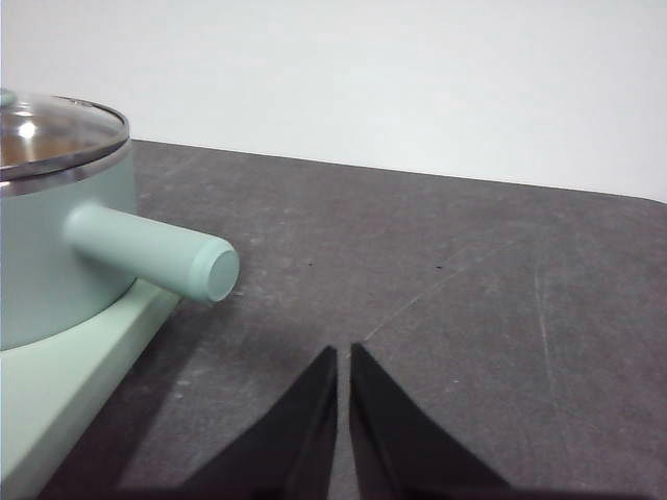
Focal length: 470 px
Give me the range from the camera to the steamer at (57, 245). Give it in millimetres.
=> 230 mm
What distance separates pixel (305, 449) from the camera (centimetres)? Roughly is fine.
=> 8 cm
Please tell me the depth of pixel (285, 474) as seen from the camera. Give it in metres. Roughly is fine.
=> 0.07 m
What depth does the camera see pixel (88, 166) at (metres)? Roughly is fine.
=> 0.23 m
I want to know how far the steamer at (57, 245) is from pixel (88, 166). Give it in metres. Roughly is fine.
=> 0.04 m
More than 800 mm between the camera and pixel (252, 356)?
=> nope
